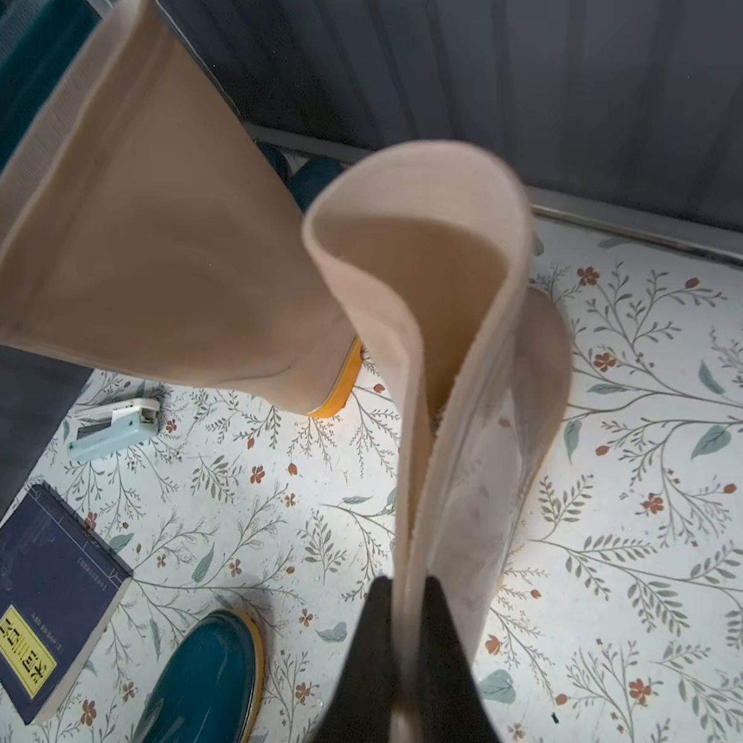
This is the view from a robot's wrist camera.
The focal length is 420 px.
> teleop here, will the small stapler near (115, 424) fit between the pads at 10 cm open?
Yes
